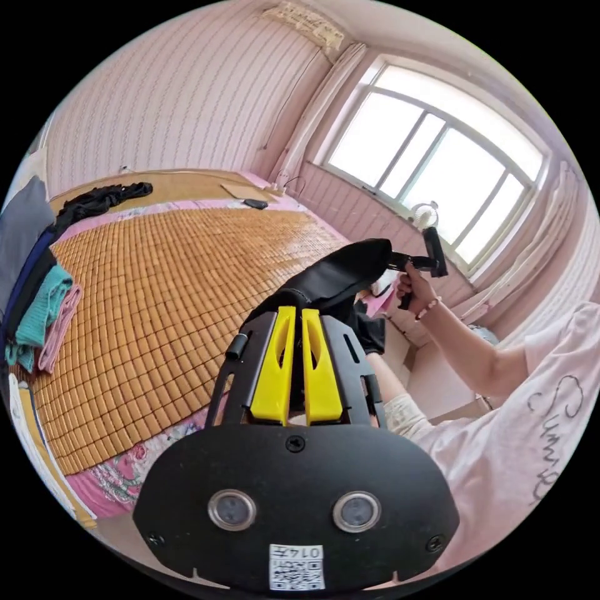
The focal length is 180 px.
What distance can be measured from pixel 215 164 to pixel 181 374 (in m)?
2.660

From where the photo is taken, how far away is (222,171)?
5.863 ft

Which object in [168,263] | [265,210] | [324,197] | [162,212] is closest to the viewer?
[168,263]

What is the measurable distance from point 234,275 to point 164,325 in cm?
36.8

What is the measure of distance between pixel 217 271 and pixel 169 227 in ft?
1.510

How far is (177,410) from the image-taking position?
1.105 ft

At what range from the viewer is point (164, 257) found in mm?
616

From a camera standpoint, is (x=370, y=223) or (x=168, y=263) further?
(x=370, y=223)

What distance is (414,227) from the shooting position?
1.787 metres

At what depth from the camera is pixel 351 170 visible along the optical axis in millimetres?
2170

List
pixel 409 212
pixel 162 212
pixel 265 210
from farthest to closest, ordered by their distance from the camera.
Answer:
pixel 409 212, pixel 265 210, pixel 162 212

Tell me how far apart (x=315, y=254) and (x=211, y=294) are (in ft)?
2.471

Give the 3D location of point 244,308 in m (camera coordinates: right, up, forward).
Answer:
(-0.221, -0.007, 0.640)

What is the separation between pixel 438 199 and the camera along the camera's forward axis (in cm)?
160.3

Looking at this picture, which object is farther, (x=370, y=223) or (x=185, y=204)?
(x=370, y=223)

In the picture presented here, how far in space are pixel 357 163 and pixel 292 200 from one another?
4.466ft

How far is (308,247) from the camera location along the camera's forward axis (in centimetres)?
118.3

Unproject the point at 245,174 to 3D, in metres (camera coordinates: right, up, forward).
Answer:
(-0.794, 1.836, 1.977)

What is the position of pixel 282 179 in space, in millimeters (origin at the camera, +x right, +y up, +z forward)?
(-325, 1986, 2335)

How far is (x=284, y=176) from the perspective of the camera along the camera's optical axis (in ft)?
7.574

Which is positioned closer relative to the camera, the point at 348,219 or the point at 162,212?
the point at 162,212

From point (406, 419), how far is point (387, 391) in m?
0.121

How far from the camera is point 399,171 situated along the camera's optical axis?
5.842 ft
